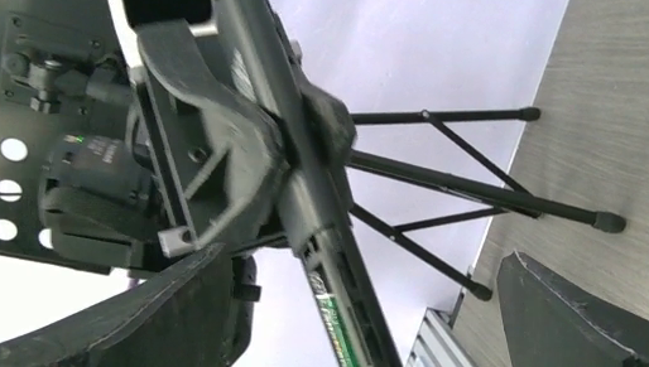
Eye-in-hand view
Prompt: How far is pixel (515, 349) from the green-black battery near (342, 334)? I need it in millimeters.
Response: 51 millimeters.

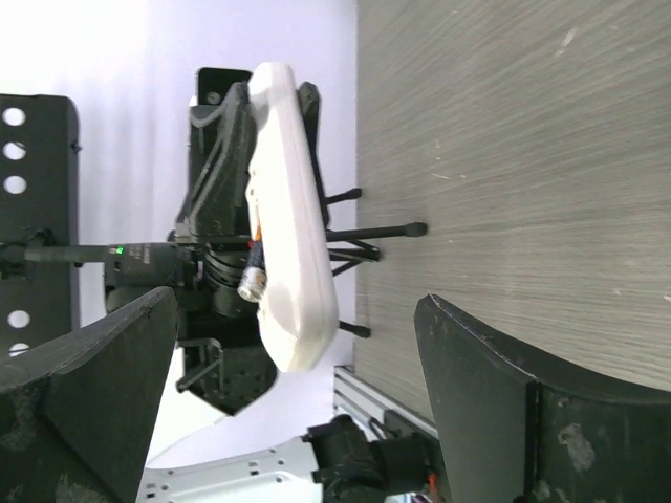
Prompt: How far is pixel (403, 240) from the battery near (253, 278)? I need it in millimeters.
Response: 473 millimeters.

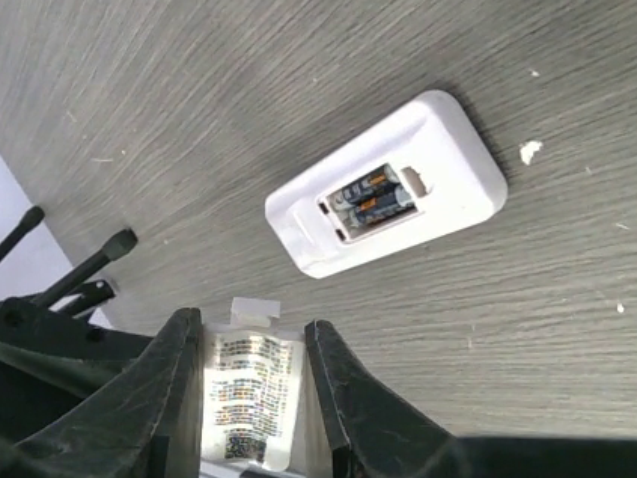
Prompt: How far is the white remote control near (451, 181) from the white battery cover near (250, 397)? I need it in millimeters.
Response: 115 millimeters.

